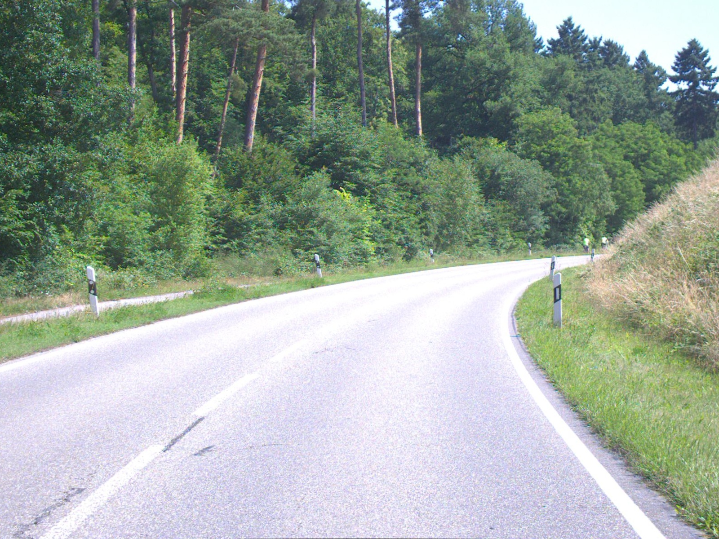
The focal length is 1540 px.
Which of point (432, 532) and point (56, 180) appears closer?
point (432, 532)

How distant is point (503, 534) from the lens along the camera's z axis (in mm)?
7967

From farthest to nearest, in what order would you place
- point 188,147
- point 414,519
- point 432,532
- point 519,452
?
point 188,147, point 519,452, point 414,519, point 432,532

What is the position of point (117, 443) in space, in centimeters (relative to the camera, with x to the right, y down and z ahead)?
(-176, 126, 1122)

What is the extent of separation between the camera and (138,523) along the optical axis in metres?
8.24

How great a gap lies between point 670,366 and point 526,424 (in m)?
5.14

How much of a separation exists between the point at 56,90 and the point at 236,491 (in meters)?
35.1

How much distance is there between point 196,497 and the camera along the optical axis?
9.05m

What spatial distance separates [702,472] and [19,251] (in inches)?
1378

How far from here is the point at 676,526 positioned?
8.27 meters

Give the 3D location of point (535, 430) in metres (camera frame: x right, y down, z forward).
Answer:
(1.41, 1.28, 12.33)

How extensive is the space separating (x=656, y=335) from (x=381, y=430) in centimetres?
1128

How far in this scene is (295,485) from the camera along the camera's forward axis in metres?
9.49

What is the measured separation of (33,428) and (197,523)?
4.00 meters

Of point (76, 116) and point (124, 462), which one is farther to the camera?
point (76, 116)

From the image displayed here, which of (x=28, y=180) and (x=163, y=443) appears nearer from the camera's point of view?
(x=163, y=443)

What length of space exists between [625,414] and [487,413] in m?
1.70

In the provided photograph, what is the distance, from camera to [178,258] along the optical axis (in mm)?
58894

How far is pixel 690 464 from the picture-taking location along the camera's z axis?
9.56 m

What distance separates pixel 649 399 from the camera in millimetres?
12843

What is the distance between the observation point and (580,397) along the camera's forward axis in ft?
48.1

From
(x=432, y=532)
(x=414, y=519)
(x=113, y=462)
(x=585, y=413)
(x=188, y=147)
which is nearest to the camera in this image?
(x=432, y=532)

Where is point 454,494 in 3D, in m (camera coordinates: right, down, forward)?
(0.56, 1.32, 9.13)
